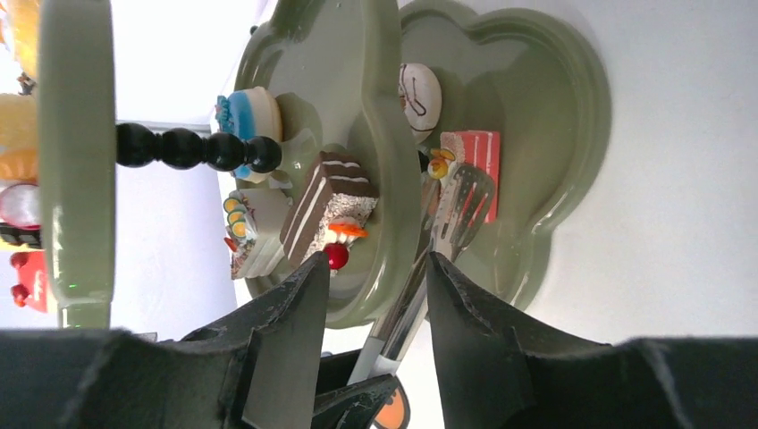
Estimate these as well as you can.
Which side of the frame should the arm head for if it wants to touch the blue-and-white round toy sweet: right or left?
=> left
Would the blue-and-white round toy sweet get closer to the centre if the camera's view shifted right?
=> no
